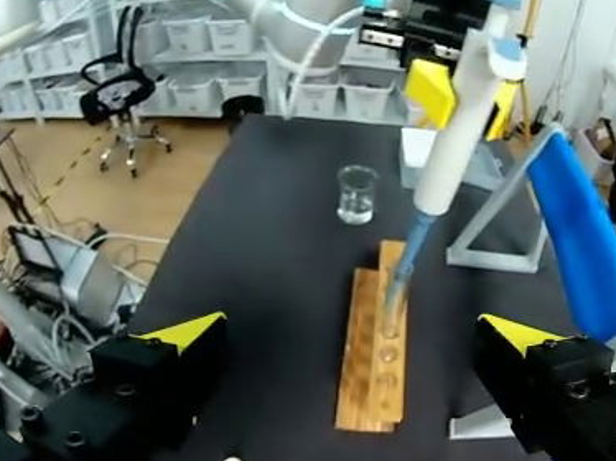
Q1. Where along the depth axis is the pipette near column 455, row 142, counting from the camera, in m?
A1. Looks like 0.177 metres.

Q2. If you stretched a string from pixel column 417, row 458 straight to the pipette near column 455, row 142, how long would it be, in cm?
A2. Around 36.2 centimetres.

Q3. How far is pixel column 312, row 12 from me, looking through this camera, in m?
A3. Around 0.344 metres.

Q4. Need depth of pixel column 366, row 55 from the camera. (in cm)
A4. Close to 171.8 centimetres.

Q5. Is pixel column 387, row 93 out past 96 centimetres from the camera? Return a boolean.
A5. True

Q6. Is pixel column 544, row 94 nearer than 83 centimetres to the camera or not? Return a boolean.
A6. False

